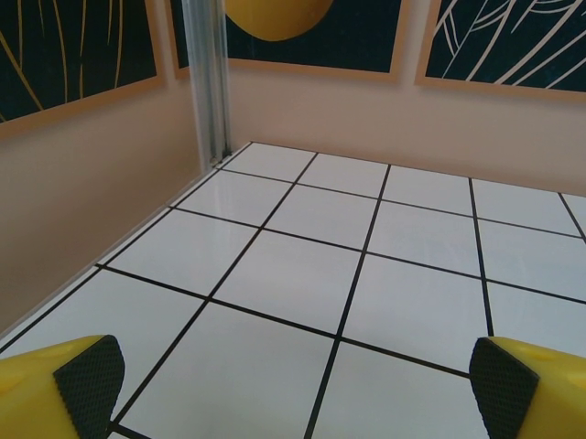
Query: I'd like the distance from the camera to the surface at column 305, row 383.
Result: The surface at column 305, row 383 sits about 8.5 inches away.
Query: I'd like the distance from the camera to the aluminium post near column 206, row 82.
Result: The aluminium post near column 206, row 82 sits about 18.5 inches away.
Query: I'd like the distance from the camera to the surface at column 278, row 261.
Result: The surface at column 278, row 261 sits about 12.3 inches away.
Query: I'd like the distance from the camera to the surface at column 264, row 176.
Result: The surface at column 264, row 176 sits about 17.5 inches away.
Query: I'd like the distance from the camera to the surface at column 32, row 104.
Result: The surface at column 32, row 104 sits about 11.1 inches away.
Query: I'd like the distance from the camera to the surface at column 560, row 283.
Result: The surface at column 560, row 283 sits about 11.6 inches away.
